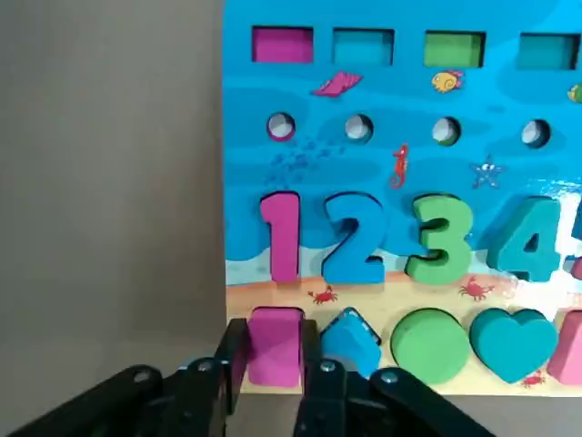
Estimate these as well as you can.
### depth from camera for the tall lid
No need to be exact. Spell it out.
not in this picture

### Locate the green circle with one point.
(427,340)

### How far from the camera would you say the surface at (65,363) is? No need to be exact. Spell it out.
seventeen centimetres

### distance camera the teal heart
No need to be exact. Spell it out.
sixteen centimetres

